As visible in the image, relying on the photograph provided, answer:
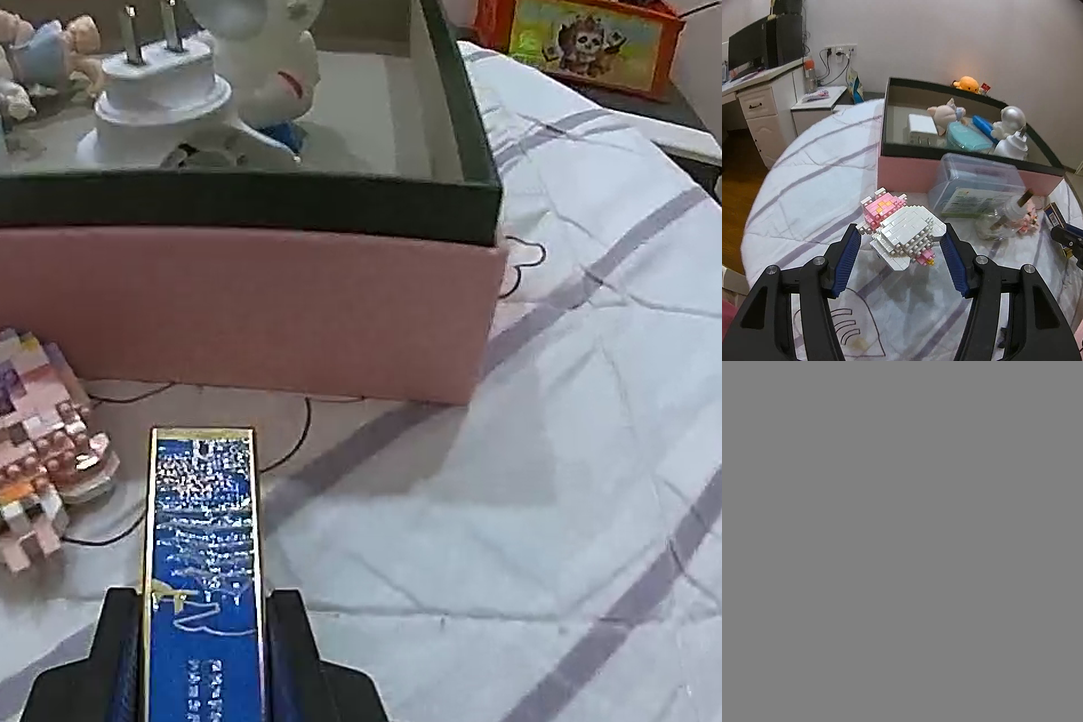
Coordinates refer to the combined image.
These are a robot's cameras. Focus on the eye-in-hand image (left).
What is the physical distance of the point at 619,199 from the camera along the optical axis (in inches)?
9.37

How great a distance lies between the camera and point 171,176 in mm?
129

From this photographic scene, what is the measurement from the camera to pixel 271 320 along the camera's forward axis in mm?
151

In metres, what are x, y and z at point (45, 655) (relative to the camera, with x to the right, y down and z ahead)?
(-0.059, 0.056, 0.116)

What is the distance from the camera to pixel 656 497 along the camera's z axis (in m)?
0.15

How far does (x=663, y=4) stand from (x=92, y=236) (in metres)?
1.20

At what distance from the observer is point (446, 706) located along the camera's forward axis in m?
0.12

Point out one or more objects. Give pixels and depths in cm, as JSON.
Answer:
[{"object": "white plug", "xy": [154, 84], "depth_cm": 16.2}]

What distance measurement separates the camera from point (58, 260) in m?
0.14

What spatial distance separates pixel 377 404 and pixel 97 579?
0.07 m

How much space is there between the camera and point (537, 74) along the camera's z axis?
1.022 feet

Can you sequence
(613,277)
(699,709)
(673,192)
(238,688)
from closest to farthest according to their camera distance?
1. (238,688)
2. (699,709)
3. (613,277)
4. (673,192)

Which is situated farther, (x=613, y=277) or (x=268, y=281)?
(x=613, y=277)

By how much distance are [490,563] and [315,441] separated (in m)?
0.05

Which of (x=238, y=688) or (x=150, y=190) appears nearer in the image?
(x=238, y=688)

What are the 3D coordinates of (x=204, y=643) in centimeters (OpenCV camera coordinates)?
(-2.2, 4.1, 9.4)

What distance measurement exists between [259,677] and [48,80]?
0.817 feet

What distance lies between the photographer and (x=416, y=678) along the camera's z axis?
0.12 m
